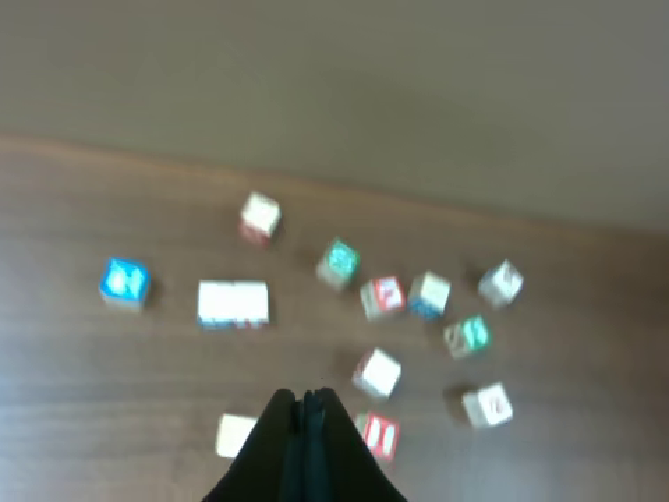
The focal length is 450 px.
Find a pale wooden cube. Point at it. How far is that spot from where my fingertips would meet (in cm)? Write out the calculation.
Where the fingertips would meet: pixel (303, 412), depth ≈ 9.5 cm
Pale wooden cube: pixel (488, 405), depth ≈ 42.1 cm
Ahead = object depth - fingertip depth = 42.1 - 9.5 = 32.6 cm
Right of the fingertips ≈ 16.9 cm
Down from the fingertips ≈ 10.9 cm
Straight-line distance = √(ahead² + right² + down²) = √(32.6² + 16.9² + 10.9²) = 38.3 cm
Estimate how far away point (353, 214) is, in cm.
49.6
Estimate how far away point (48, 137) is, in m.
0.42
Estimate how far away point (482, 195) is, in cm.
52.9
